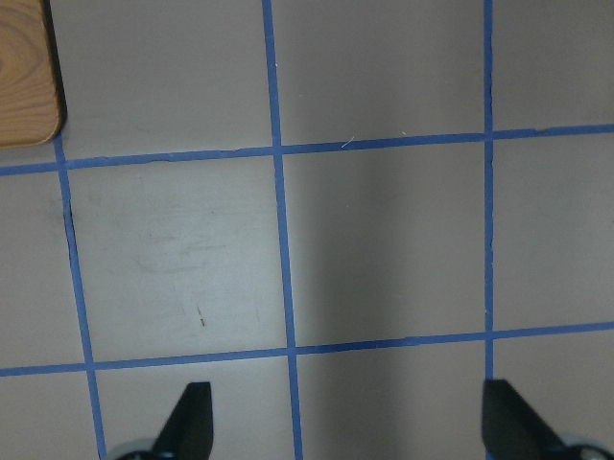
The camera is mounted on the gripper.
(1) What is the depth value of the spot at <368, 55>?
Solution: 48.7 cm
(2) How distant is the spot at <106, 99> from the spot at <368, 55>?
Solution: 29.1 cm
(3) I want to know how far the spot at <296, 27> is from the camera.
Solution: 48.1 cm
(4) Is the separation between the spot at <82, 358> and the camera under 100 cm?
Solution: yes
(5) What is the distance between the camera and the spot at <218, 348>?
Solution: 52.9 cm
(6) Please determine how far apart the spot at <218, 348> and the spot at <82, 358> are.
Solution: 16.1 cm
(7) Length of the straight line joining the spot at <408, 272> and the spot at <296, 27>?
Solution: 30.3 cm
